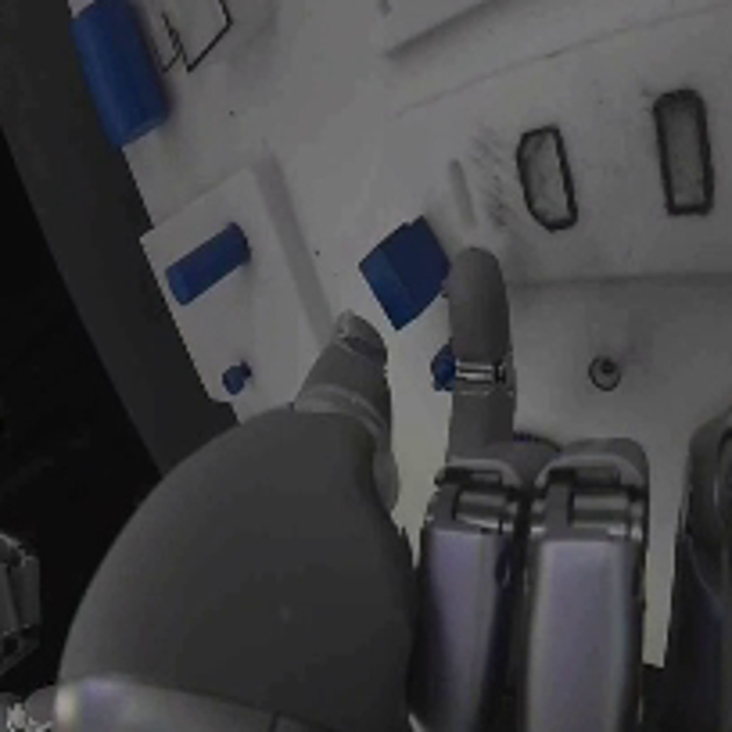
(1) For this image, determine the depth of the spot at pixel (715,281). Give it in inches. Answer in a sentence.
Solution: The spot at pixel (715,281) sits 4.3 inches from the camera.
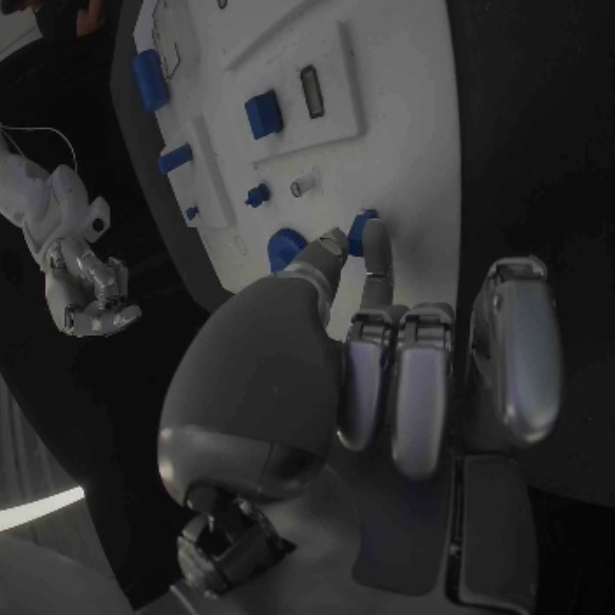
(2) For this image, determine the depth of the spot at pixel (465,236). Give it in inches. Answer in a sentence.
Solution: The spot at pixel (465,236) sits 4.4 inches from the camera.
